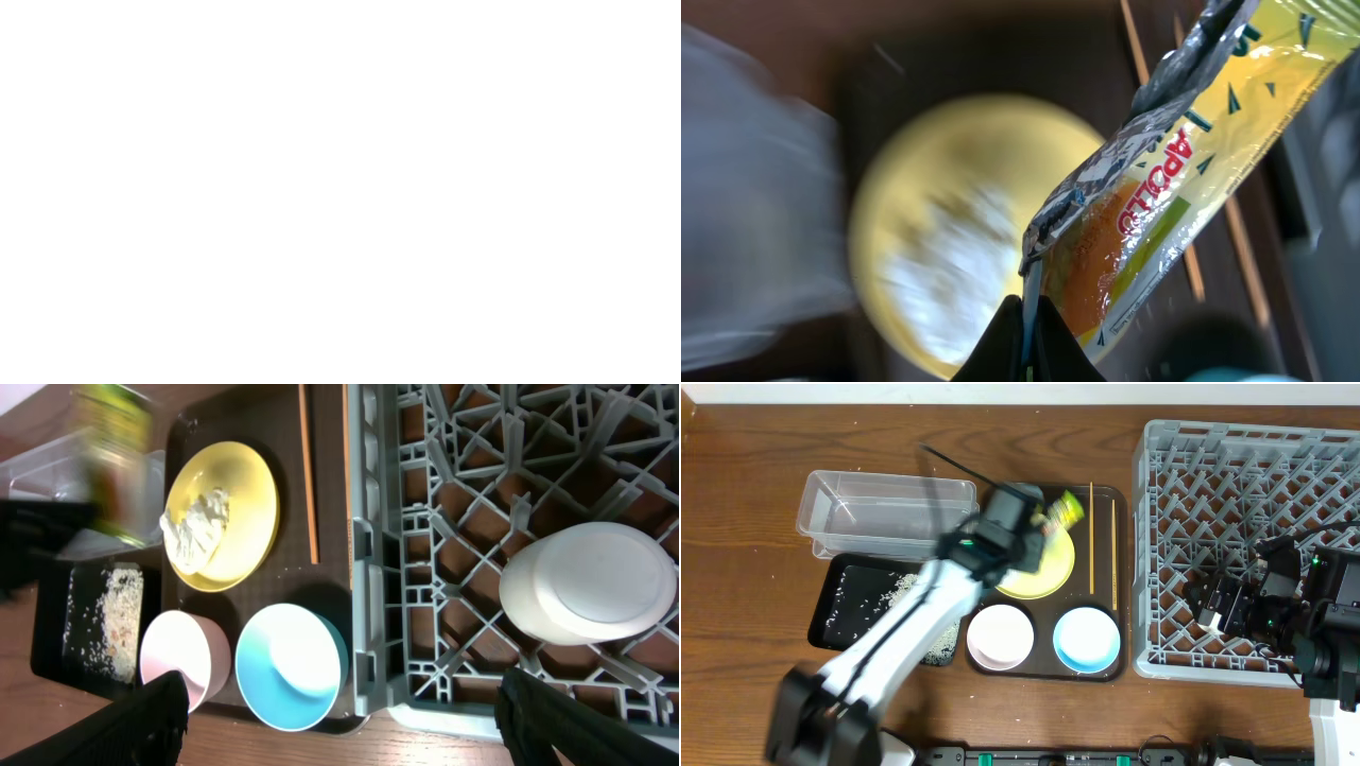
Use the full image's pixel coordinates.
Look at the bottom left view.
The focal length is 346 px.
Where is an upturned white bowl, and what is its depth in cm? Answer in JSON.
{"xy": [589, 580], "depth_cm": 16.3}
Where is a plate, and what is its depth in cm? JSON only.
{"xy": [249, 490], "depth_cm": 41.5}
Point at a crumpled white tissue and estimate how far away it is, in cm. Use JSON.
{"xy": [197, 526], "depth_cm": 41.6}
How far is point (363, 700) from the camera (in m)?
0.235
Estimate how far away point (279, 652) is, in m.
0.377
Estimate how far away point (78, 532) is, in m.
0.287
